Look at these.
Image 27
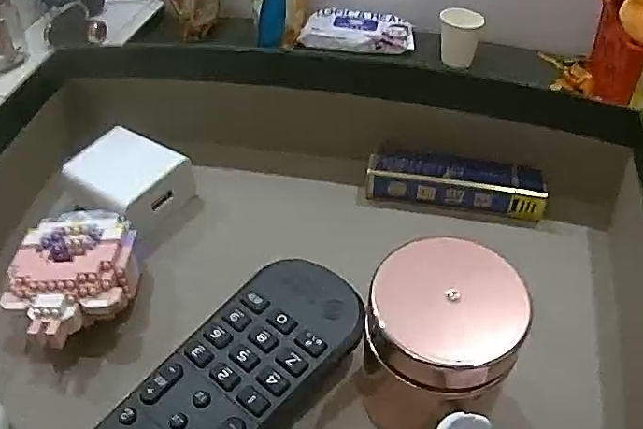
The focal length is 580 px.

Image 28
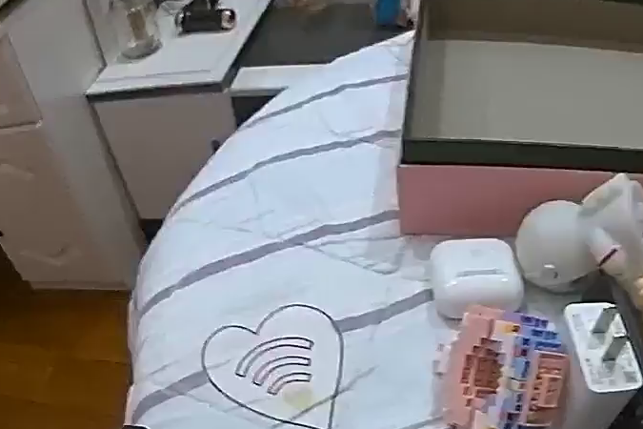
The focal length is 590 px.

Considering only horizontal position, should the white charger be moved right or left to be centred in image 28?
Left.

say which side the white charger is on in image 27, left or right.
Left.

